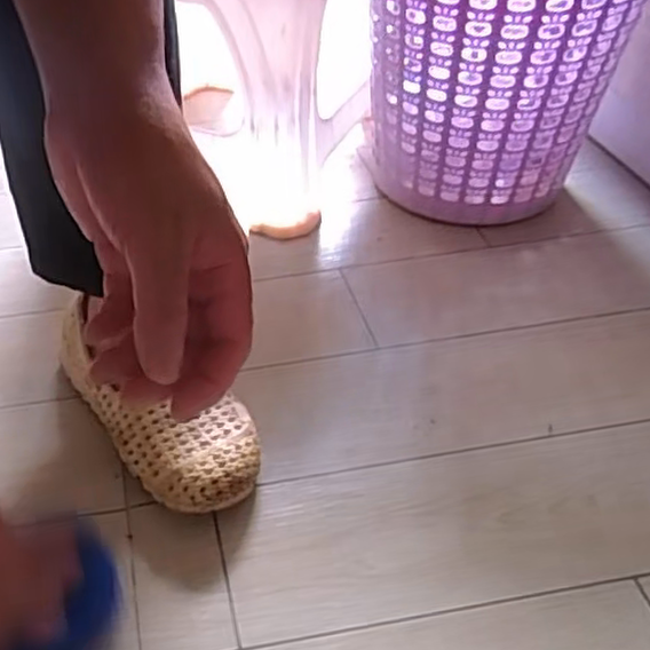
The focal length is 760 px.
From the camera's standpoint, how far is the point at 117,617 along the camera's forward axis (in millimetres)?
445

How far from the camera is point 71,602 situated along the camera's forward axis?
1.431 ft

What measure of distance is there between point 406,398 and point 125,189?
38.6 centimetres

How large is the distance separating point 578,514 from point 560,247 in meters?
0.324

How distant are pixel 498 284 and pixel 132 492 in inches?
15.20

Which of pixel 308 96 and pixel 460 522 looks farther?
pixel 308 96

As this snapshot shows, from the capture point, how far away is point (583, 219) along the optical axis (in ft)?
2.676

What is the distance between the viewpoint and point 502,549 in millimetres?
507

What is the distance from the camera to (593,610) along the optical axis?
1.561 ft

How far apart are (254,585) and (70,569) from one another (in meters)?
0.117

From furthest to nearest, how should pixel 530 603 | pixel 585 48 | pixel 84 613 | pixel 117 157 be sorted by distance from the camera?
pixel 585 48 > pixel 530 603 > pixel 84 613 > pixel 117 157

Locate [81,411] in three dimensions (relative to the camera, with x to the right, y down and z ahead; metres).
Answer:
(-0.194, 0.069, 0.581)

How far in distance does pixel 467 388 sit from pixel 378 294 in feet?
0.448

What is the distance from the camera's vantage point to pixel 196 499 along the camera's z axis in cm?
49.1

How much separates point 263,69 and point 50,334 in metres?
0.309

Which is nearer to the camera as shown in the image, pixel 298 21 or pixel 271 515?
pixel 271 515

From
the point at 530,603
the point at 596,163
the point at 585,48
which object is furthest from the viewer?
the point at 596,163

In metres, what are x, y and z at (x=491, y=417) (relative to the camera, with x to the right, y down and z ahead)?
(0.123, 0.071, 0.596)

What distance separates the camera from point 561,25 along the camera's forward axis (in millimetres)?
645

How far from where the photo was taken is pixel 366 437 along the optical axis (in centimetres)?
57.7

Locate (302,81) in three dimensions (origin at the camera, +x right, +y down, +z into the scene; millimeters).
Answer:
(-24, -223, 712)

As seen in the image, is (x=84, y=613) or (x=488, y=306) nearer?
(x=84, y=613)

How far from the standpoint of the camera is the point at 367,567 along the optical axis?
489mm
